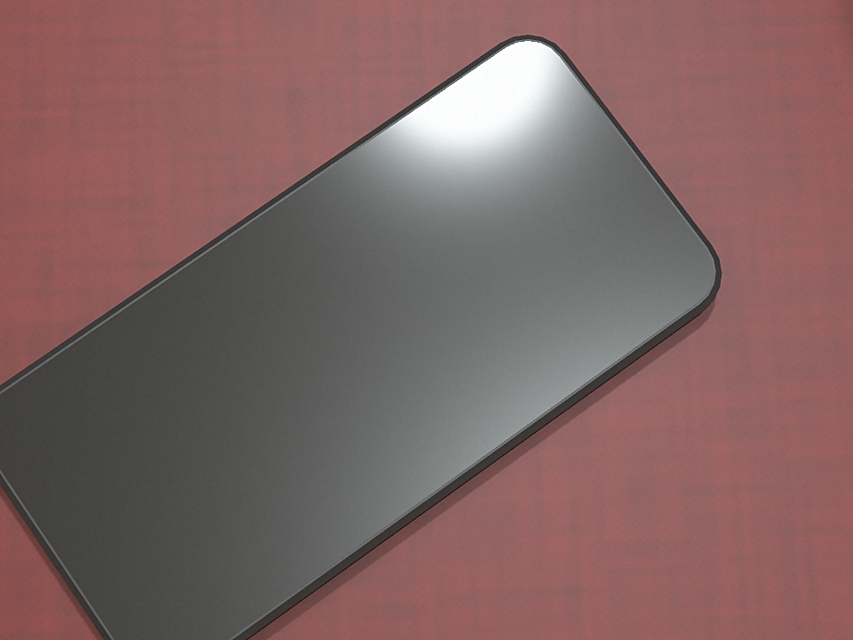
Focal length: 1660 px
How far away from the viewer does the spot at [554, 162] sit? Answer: Approx. 348 mm.
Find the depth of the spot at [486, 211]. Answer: Approx. 346 mm.
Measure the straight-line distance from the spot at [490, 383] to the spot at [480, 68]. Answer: Approx. 67 mm.
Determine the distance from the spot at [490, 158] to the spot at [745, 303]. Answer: Approx. 62 mm.
